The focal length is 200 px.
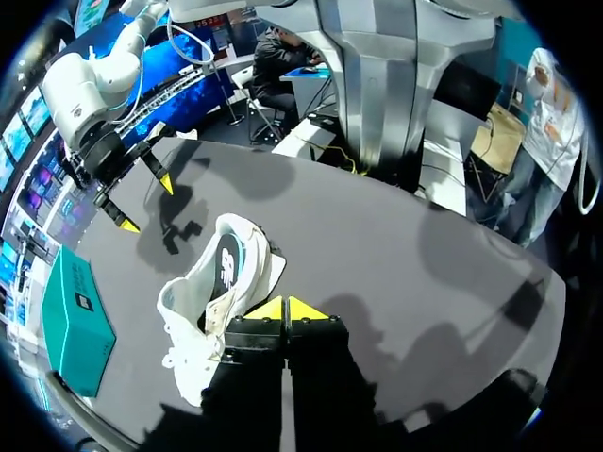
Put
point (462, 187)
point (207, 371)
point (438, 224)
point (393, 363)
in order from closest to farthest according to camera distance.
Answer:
point (207, 371), point (393, 363), point (438, 224), point (462, 187)

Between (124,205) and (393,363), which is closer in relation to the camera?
(393,363)

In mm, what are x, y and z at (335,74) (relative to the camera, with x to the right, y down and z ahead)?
(117, -504, 516)

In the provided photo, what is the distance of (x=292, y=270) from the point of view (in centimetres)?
30.8

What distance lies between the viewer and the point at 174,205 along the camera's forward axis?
0.436 meters

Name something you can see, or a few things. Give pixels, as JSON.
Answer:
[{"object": "shoe", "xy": [214, 296]}]

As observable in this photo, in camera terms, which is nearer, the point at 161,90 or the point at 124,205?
the point at 124,205

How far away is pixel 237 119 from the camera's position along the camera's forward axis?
2192mm

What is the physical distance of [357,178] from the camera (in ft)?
1.276

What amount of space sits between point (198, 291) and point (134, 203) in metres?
0.510

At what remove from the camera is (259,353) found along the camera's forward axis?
7.0 centimetres

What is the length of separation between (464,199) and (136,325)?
1.046 meters

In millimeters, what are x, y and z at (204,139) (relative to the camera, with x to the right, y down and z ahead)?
(-1199, -1082, 2105)

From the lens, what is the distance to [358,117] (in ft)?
1.917

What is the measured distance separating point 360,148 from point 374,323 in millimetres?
606

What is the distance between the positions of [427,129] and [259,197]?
948 mm

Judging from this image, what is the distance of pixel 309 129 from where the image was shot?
879mm

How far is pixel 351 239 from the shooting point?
0.321 m
